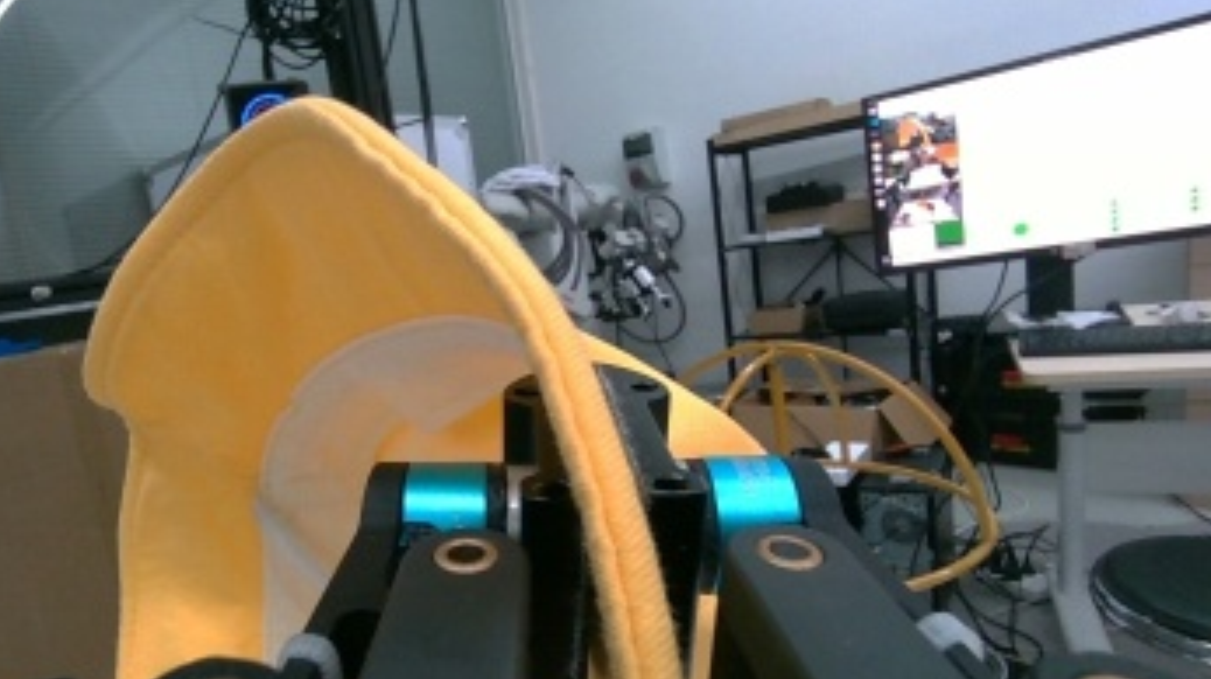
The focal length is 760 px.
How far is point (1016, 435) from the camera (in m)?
2.46
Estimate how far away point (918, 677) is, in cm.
5.7
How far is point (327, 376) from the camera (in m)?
0.20
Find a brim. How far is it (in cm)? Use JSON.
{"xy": [337, 285], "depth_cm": 18.1}
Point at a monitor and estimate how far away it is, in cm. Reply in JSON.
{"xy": [1055, 145], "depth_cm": 137.1}
